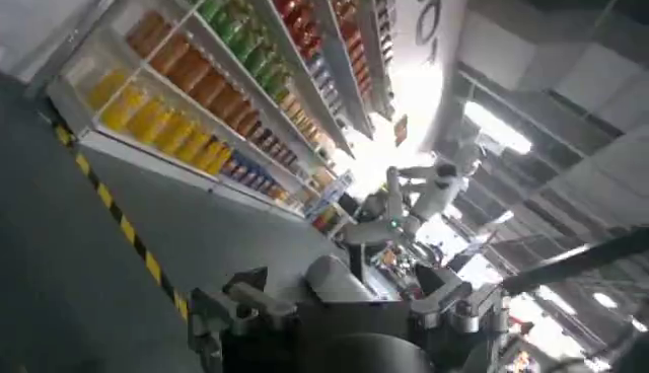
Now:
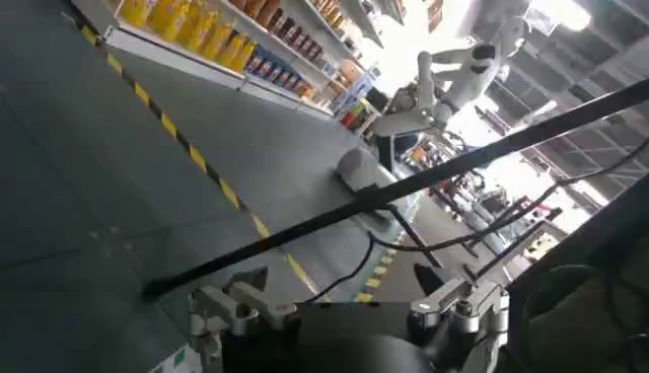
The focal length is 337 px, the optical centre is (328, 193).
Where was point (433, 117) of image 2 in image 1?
[402, 228]
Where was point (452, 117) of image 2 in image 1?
[420, 227]
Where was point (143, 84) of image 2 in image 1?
[108, 185]
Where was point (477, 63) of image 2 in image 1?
[440, 179]
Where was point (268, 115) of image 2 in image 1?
[238, 217]
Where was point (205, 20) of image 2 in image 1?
[185, 127]
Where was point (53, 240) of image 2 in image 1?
out of view
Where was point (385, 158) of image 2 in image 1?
[356, 266]
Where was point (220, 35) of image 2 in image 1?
[198, 141]
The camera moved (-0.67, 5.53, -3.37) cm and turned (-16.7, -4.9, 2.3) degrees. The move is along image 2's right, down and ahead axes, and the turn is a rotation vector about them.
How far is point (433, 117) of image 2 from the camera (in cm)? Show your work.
Same point in image 1: (402, 228)
Lens distortion: small
Corrected for the turn = (402, 228) rotated by (16.7, 4.9, -2.3) degrees = (434, 125)
Parallax in y = 125 − 117 = 8 px, too small to triangulate
Depth by eye ≈ 221.5 cm
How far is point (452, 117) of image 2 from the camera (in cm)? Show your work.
Same point in image 1: (420, 227)
Lens distortion: small
Corrected for the turn = (420, 227) rotated by (16.7, 4.9, -2.3) degrees = (453, 123)
Parallax in y = 123 − 117 = 6 px, too small to triangulate
Depth by eye ≈ 237.2 cm
